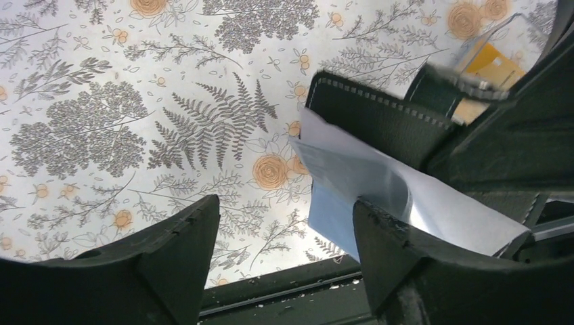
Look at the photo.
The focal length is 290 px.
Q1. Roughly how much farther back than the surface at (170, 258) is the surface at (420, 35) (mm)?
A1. about 249 millimetres

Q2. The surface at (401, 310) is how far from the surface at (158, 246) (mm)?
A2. about 74 millimetres

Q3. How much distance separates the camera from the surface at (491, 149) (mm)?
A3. about 110 millimetres

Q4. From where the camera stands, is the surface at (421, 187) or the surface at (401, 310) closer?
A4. the surface at (401, 310)

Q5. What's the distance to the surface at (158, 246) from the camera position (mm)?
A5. about 83 millimetres

